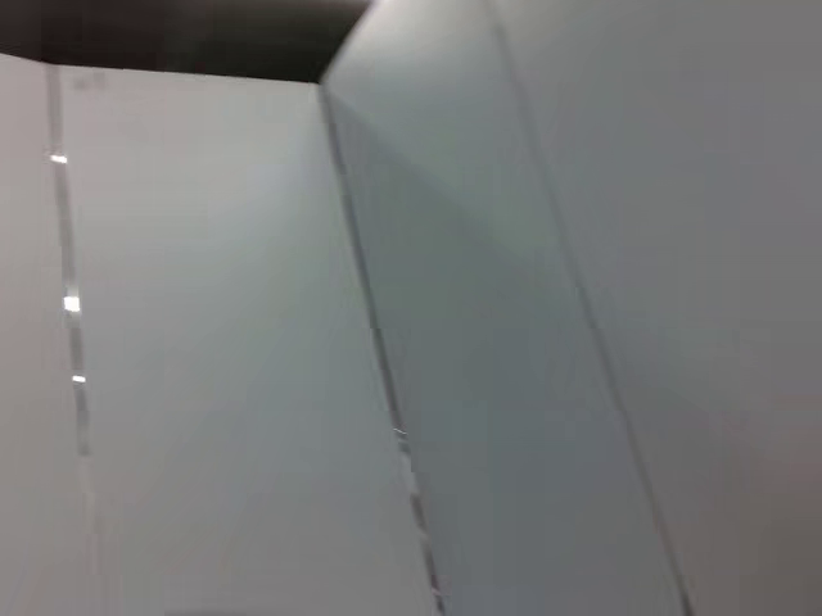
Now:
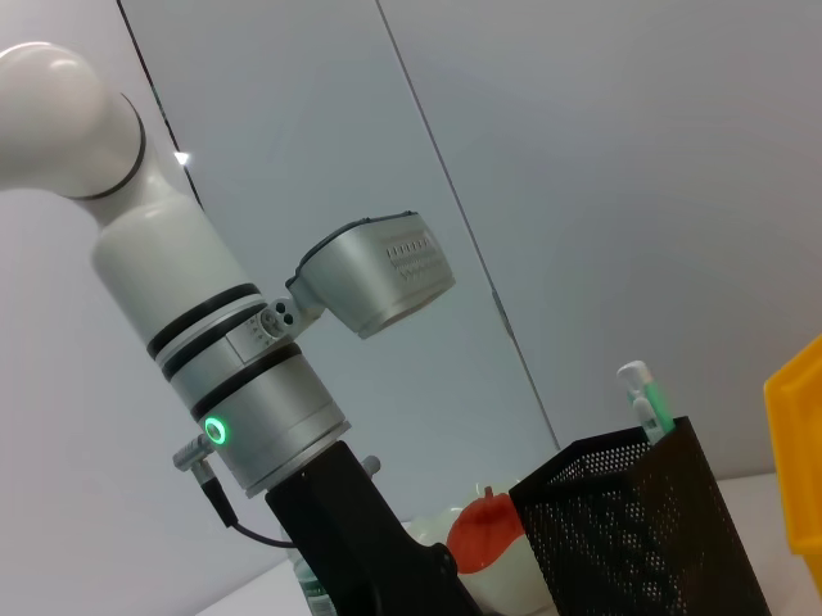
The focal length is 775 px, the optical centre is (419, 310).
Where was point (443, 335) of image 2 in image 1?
out of view
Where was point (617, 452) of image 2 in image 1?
out of view
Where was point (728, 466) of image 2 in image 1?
out of view
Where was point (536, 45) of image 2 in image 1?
[752, 379]
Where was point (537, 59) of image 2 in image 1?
[753, 393]
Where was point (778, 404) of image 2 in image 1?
out of view
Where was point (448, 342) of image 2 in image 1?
out of view
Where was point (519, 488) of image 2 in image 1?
out of view
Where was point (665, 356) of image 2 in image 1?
out of view
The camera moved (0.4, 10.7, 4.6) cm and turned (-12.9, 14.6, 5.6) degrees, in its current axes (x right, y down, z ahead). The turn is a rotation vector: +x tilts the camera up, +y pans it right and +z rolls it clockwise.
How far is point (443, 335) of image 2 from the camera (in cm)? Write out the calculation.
In image 1: out of view, so can't triangulate
Depth ≈ 80.4 cm
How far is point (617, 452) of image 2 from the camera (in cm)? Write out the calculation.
In image 1: out of view, so can't triangulate
Depth ≈ 41.6 cm
